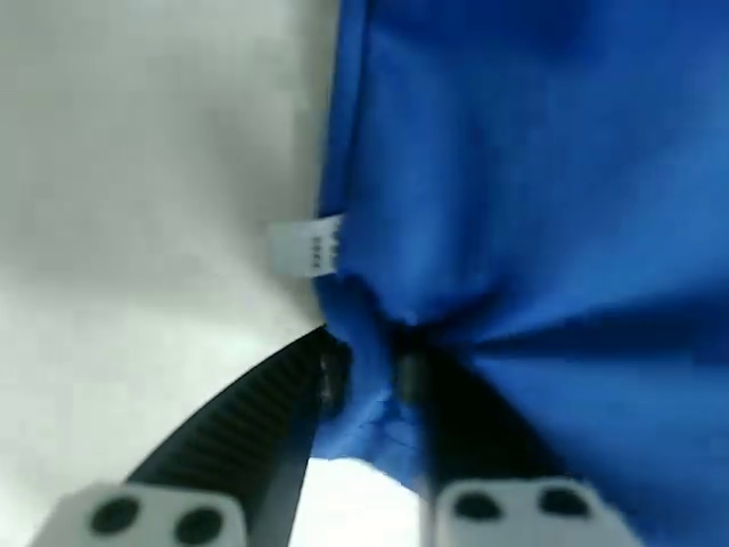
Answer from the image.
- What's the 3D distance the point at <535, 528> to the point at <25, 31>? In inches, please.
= 4.1
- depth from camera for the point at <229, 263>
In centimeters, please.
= 10.2
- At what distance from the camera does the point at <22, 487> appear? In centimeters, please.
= 15.9
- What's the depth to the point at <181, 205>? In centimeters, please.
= 9.5
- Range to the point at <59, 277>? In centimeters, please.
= 10.8
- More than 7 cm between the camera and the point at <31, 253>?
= yes
